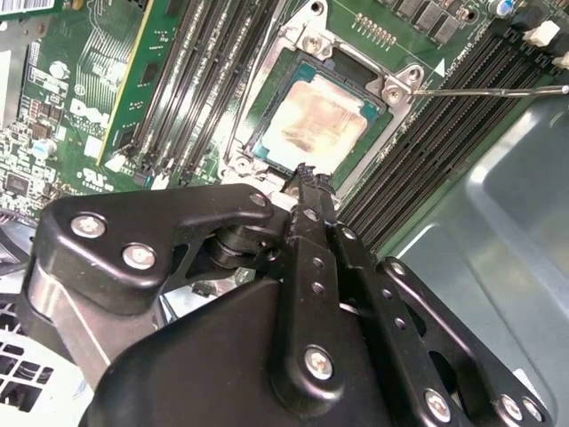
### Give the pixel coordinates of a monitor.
No monitor in view

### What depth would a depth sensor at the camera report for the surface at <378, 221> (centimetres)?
21.5

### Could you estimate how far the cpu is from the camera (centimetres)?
17.5

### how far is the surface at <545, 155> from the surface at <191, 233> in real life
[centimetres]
17.0

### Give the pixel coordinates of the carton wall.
Not in view

